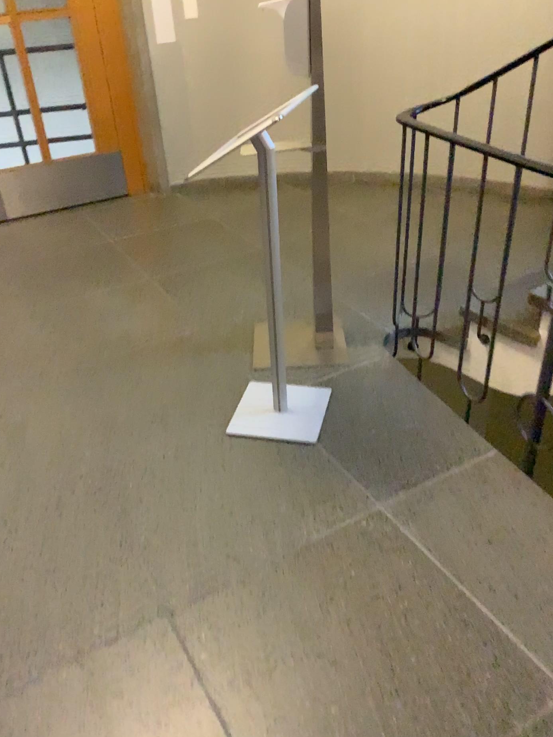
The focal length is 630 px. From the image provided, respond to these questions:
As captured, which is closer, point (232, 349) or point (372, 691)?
point (372, 691)

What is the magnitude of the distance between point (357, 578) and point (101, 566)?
0.71m

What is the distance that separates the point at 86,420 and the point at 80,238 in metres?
2.04

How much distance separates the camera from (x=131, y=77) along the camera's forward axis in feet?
13.8

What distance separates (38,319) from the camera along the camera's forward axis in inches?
123

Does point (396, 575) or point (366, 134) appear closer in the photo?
point (396, 575)

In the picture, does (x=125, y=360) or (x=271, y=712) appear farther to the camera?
(x=125, y=360)

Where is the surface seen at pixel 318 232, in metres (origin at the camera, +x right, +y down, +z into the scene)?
(0.16, -0.52, 2.41)

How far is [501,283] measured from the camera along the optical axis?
2064mm

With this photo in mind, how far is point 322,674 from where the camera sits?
1.48m

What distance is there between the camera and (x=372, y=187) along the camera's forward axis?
4668mm

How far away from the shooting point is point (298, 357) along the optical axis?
261 centimetres

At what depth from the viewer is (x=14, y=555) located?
1.83 metres

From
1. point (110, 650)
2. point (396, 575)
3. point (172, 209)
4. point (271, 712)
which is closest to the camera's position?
point (271, 712)

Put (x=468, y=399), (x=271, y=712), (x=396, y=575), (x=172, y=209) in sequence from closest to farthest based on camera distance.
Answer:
(x=271, y=712)
(x=396, y=575)
(x=468, y=399)
(x=172, y=209)

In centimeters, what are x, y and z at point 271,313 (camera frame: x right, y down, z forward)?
(-2, -18, 205)

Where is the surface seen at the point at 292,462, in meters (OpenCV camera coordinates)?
(0.05, 0.31, 2.11)

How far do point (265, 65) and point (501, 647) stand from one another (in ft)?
12.8

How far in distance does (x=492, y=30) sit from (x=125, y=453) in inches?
131

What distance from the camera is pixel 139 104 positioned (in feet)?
14.1

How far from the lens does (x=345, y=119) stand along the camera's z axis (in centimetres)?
446

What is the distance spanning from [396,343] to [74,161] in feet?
9.71

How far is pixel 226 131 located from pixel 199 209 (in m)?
0.61
